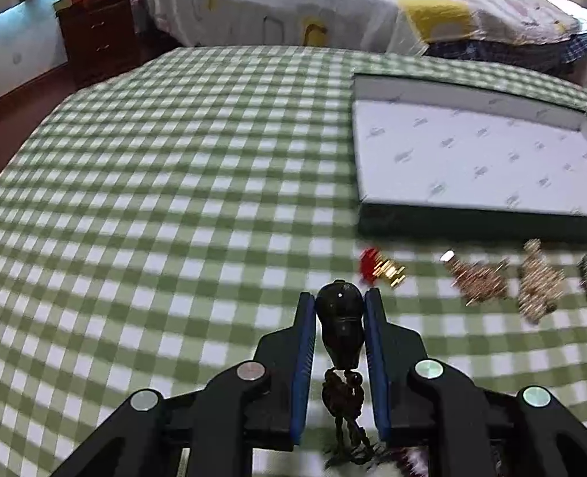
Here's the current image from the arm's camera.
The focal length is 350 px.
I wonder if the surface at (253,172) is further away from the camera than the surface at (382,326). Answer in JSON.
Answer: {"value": true}
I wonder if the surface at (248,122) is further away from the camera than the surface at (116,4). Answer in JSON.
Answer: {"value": false}
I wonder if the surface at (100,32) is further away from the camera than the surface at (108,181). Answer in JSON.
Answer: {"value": true}
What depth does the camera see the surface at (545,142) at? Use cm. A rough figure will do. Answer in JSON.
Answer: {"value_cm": 33}
